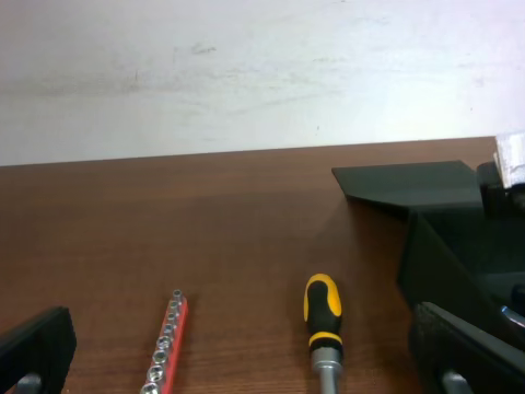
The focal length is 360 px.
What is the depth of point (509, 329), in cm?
19.7
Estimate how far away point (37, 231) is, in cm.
43.6
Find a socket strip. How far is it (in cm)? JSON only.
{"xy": [168, 344], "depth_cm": 26.6}
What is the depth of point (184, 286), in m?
0.346
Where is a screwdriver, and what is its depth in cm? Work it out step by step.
Position in the image: (322, 297)
Edge pixels: (310, 334), (338, 333)
Size in the image = √((338 − 310)² + (334 − 333)²) = 28 px
True size ≈ 2.1 cm
Distance = focal length × true size ÷ size in the image = 360 × 2.1 ÷ 28 = 27.0 cm
